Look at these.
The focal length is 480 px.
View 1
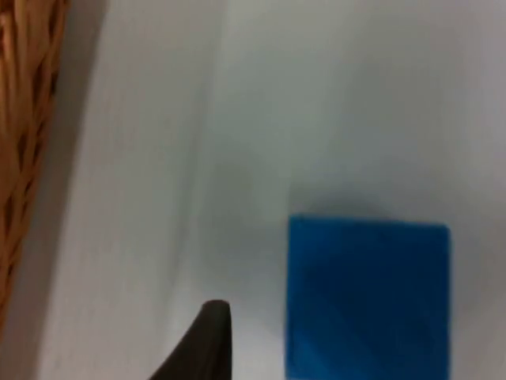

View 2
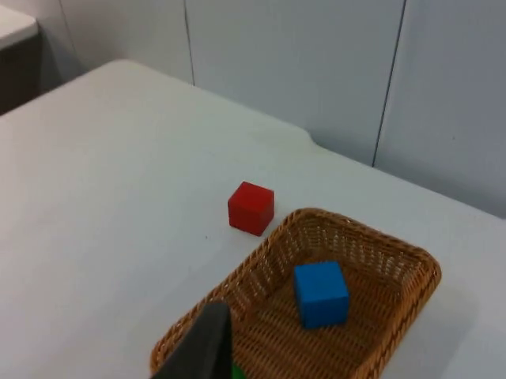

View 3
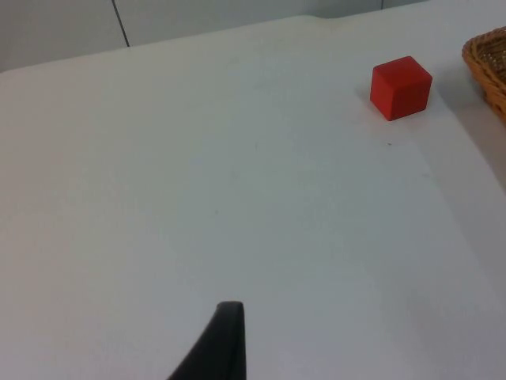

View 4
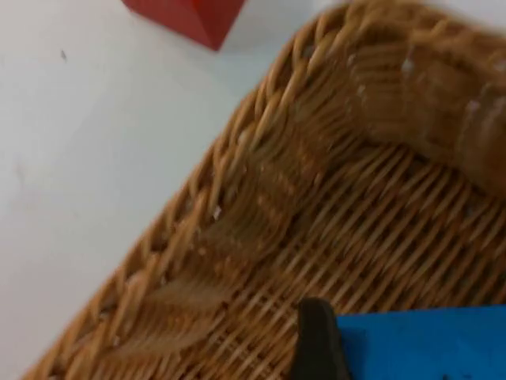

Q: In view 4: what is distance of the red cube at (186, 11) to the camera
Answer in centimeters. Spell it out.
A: Nineteen centimetres
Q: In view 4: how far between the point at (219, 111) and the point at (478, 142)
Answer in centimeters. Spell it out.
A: Eleven centimetres
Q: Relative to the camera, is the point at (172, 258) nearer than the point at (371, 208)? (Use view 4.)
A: Yes
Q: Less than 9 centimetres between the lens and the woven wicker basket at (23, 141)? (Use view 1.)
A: No
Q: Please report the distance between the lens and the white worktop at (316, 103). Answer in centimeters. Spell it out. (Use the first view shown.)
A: Twenty-one centimetres
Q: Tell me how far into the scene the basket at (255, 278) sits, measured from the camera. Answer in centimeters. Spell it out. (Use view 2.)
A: Fifty-six centimetres
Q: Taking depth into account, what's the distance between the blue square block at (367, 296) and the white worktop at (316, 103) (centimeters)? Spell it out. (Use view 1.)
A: Nine centimetres
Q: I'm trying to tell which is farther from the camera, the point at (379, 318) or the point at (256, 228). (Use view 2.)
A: The point at (256, 228)
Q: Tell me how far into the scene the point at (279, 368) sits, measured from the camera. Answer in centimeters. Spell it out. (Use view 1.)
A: Twenty centimetres
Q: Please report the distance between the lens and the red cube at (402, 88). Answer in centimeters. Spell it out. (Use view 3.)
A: Fifty-four centimetres
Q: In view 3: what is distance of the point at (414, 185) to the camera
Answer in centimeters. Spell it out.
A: Fifty-one centimetres
